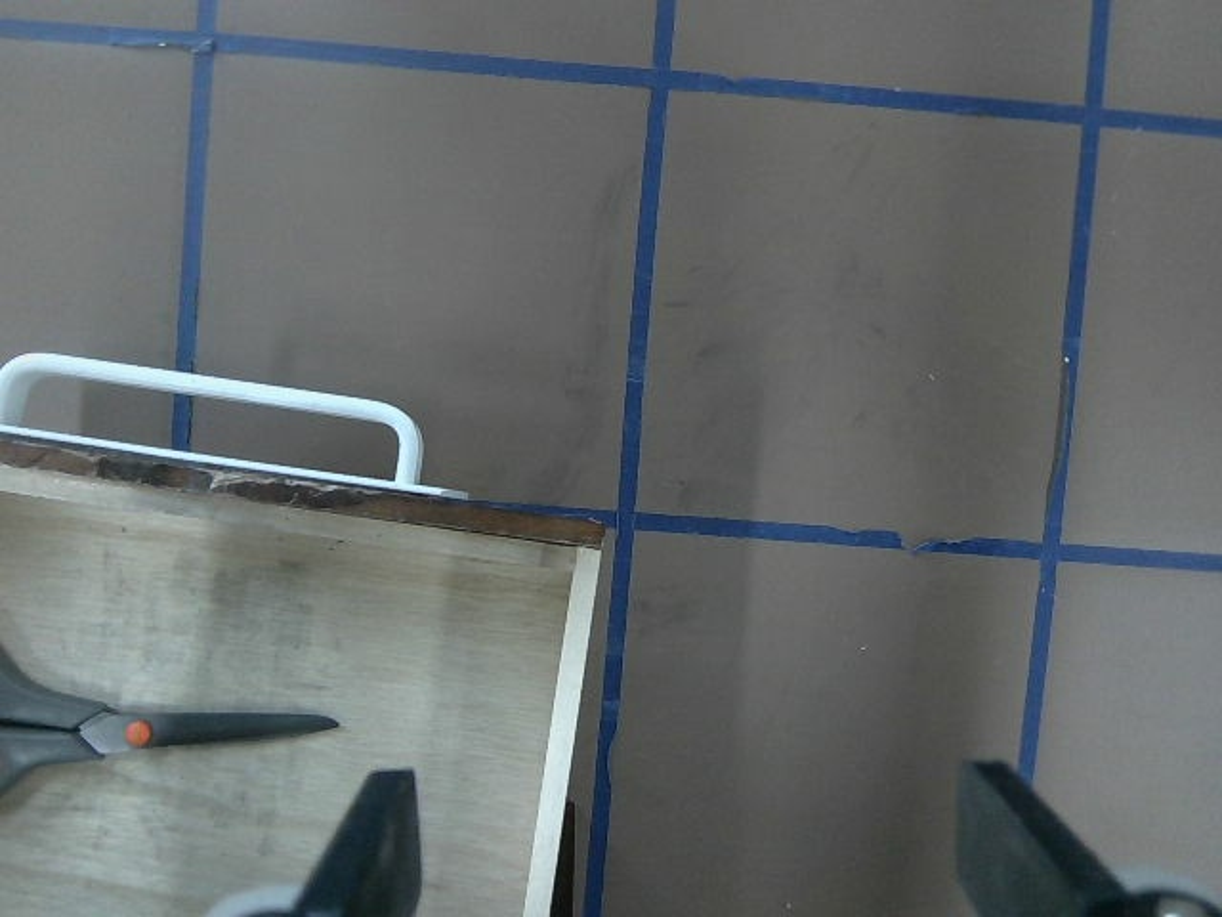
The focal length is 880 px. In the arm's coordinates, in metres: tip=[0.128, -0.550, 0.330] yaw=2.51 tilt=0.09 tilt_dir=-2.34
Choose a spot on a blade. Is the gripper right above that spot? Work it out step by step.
Blade: pixel (111, 734)
Where the gripper would land: (631, 561)
Offset right in the image ≈ -0.210 m
Offset up in the image ≈ -0.048 m
Image right, in the arm's axes = (cos(yaw), sin(yaw)) = (cos(2.51), sin(2.51)) = (-0.807, 0.590)
Image up, in the arm's axes = (-sin(yaw), cos(yaw)) = (-0.590, -0.807)
Move = offset right × image right + offset up × image up = -0.210 × (-0.807, 0.590) + (-0.048) × (-0.590, -0.807) = (0.198, -0.085) m
Target = tip + move = (0.128, -0.550) + (0.198, -0.085) = (0.326, -0.635) m
Distance to move = √(0.198² + (-0.085)²) = 0.215 m
Lined up (within 0.02 m)? 0.215 ≥ 0.02, so no
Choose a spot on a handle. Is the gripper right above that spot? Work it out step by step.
Handle: pixel (23, 371)
Where the gripper would land: (631, 561)
Offset right in the image ≈ -0.239 m
Offset up in the image ≈ 0.095 m
Image right, in the arm's axes = (cos(yaw), sin(yaw)) = (cos(2.51), sin(2.51)) = (-0.807, 0.590)
Image up, in the arm's axes = (-sin(yaw), cos(yaw)) = (-0.590, -0.807)
Move = offset right × image right + offset up × image up = -0.239 × (-0.807, 0.590) + 0.095 × (-0.590, -0.807) = (0.137, -0.218) m
Target = tip + move = (0.128, -0.550) + (0.137, -0.218) = (0.265, -0.768) m
Distance to move = √(0.137² + (-0.218)²) = 0.257 m
Lined up (within 0.02 m)? 0.257 ≥ 0.02, so no
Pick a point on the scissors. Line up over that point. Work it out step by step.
Scissors: pixel (48, 726)
Where the gripper would land: (631, 561)
Offset right in the image ≈ -0.235 m
Offset up in the image ≈ -0.045 m
Image right, in the arm's axes = (cos(yaw), sin(yaw)) = (cos(2.51), sin(2.51)) = (-0.807, 0.590)
Image up, in the arm's axes = (-sin(yaw), cos(yaw)) = (-0.590, -0.807)
Move = offset right × image right + offset up × image up = -0.235 × (-0.807, 0.590) + (-0.045) × (-0.590, -0.807) = (0.216, -0.102) m
Target = tip + move = (0.128, -0.550) + (0.216, -0.102) = (0.344, -0.652) m
Distance to move = √(0.216² + (-0.102)²) = 0.239 m
Lined up already (within 0.02 m)? 0.239 ≥ 0.02, so no
